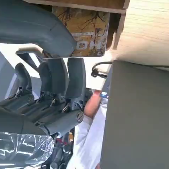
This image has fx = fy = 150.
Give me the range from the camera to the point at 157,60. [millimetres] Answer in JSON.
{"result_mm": 348}
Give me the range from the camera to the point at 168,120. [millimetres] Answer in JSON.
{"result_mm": 281}
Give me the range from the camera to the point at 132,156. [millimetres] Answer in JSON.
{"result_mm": 230}
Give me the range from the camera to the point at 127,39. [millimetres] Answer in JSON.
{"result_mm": 312}
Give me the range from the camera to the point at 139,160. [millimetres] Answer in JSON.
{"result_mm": 227}
